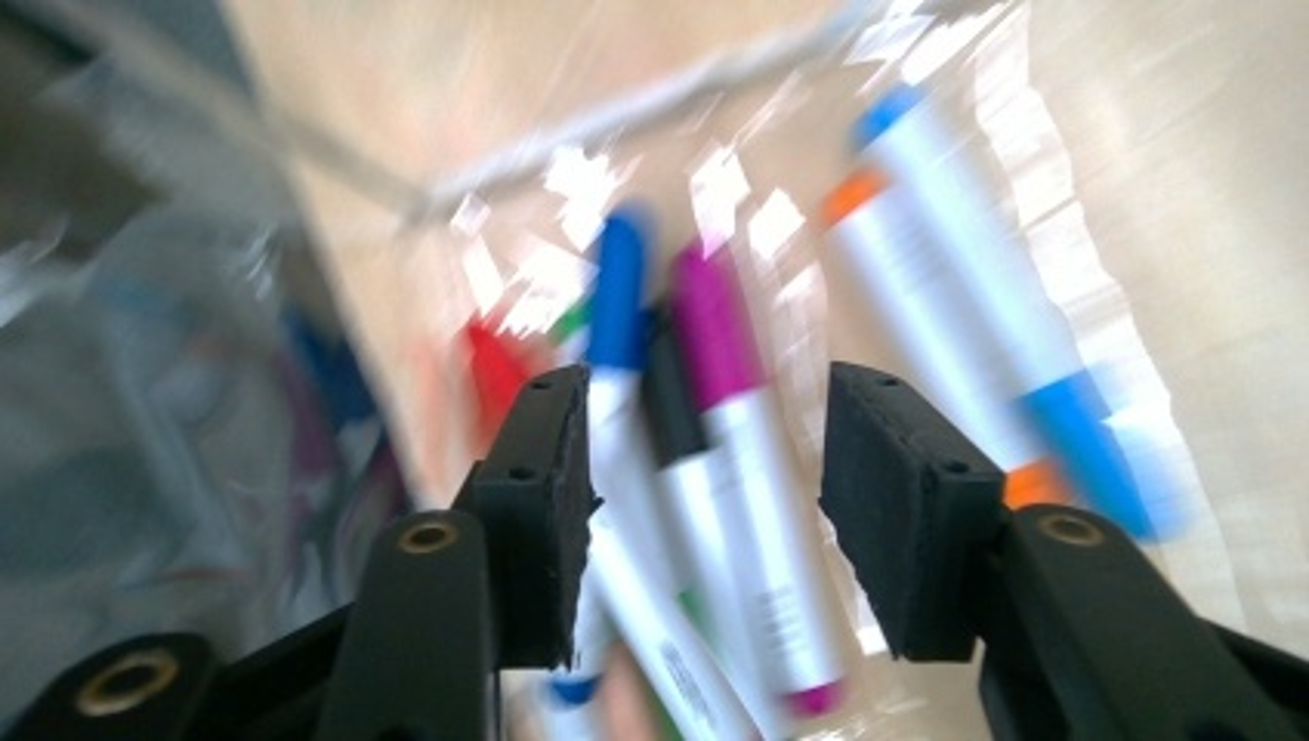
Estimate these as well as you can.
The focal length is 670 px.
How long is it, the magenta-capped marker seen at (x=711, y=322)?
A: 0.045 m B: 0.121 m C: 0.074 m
A: 0.045 m
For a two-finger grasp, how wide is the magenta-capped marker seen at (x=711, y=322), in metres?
0.020 m
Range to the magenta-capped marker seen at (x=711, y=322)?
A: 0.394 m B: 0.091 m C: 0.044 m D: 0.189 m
D: 0.189 m
